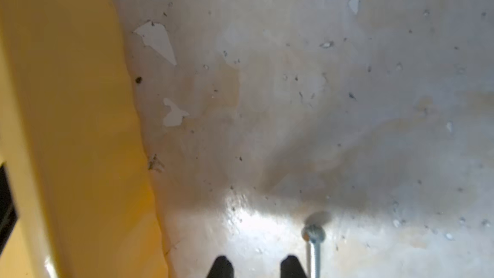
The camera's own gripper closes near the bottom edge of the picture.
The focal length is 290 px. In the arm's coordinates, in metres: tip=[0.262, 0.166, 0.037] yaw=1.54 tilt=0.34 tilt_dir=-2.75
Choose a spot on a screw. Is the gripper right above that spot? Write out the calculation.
Screw: pixel (313, 230)
Spot straight below the gripper: (250, 226)
Error right in the image ≈ 0.026 m
Error up in the image ≈ 0.001 m
Image right, in the arm's axes = (cos(yaw), sin(yaw)) = (cos(1.54), sin(1.54)) = (0.031, 1.000)
Image up, in the arm's axes = (-sin(yaw), cos(yaw)) = (-1.000, 0.031)
Move = error right × image right + error up × image up = 0.026 × (0.031, 1.000) + 0.001 × (-1.000, 0.031) = (0.000, 0.026) m
Goal = tip + move = (0.262, 0.166) + (0.000, 0.026) = (0.262, 0.192) m
Length of the move = √(0.000² + 0.026²) = 0.026 m
Lined up (within 0.02 m)? 0.026 ≥ 0.02, so no
